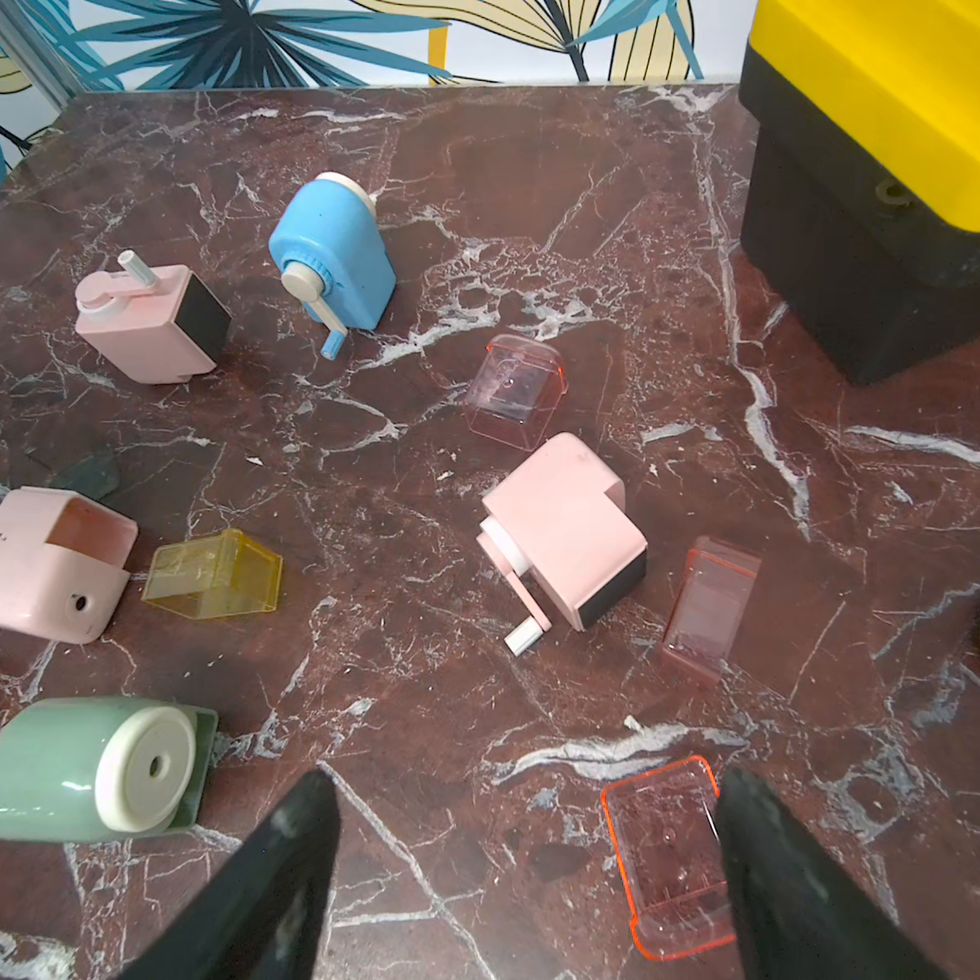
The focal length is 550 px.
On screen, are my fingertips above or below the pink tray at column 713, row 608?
Below
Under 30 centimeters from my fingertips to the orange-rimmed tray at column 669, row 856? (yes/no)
Yes
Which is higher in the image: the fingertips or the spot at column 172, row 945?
The fingertips
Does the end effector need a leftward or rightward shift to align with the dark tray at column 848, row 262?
Right
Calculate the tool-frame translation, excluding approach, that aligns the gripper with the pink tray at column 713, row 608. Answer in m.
Right by 0.086 meters; down by 0.074 meters
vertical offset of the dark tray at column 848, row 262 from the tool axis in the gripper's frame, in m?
Up by 0.054 meters
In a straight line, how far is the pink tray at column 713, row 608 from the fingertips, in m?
~0.181 meters
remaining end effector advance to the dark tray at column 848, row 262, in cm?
~25.5 centimeters
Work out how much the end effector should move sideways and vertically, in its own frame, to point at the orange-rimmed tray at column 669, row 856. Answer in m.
Right by 0.068 meters; down by 0.175 meters
